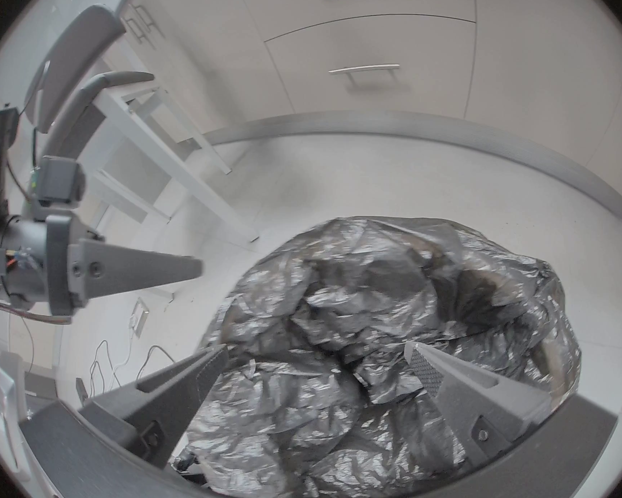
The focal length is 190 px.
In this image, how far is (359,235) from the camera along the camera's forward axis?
0.341 ft

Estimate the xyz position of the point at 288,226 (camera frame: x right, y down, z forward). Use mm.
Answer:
(-53, -53, 450)

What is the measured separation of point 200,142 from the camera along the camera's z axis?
0.521 meters

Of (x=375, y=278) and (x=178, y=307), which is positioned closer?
(x=375, y=278)

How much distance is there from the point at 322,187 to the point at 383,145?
229mm

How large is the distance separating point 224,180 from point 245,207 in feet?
0.738

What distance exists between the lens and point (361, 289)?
11.1 cm

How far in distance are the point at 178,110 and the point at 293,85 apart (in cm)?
34.6

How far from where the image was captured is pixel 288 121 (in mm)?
591

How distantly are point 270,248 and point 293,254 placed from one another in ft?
1.106

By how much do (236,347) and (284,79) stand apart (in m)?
0.592

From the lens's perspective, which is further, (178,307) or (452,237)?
(178,307)

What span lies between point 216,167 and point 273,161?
0.316m

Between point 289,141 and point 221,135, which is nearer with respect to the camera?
point 289,141

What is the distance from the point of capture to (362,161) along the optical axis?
1.565 feet

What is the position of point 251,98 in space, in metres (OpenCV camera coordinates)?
(-0.187, -0.474, 0.478)

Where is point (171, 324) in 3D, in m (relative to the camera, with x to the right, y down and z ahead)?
(-0.402, 0.215, 0.439)

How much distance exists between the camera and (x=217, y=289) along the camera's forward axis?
0.439 meters

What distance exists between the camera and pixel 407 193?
0.393 metres

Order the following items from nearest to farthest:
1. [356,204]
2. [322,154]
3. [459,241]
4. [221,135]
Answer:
1. [459,241]
2. [356,204]
3. [322,154]
4. [221,135]

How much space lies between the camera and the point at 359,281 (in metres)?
0.108

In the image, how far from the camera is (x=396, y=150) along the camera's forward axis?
18.12 inches

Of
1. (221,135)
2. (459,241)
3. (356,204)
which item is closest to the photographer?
(459,241)
